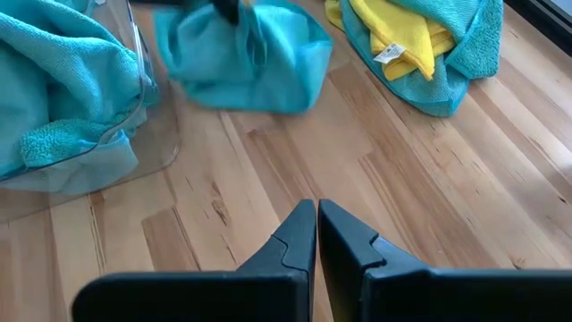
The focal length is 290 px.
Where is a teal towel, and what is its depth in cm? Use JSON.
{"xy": [70, 89], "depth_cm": 27.2}
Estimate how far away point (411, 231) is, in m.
0.287
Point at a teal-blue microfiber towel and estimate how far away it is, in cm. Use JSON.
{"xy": [248, 66], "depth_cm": 32.7}
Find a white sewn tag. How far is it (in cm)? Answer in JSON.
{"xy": [394, 50], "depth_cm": 32.9}
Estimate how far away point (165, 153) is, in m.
0.335
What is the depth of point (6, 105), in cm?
24.7
